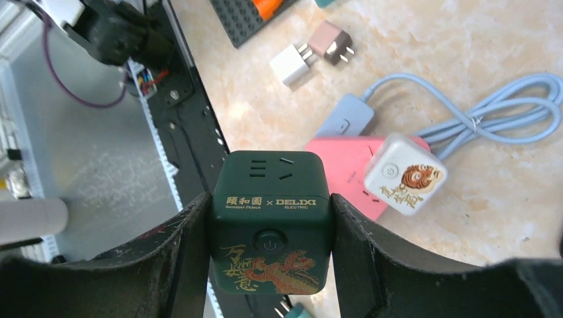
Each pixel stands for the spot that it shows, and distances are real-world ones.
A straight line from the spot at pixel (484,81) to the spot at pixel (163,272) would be 40 cm long.
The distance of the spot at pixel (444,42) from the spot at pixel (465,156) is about 14 cm.
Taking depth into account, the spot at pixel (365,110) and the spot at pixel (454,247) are 20 cm apart.
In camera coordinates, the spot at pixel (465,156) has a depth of 34 cm.
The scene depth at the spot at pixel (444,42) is 35 cm.
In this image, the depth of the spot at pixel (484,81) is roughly 33 cm.
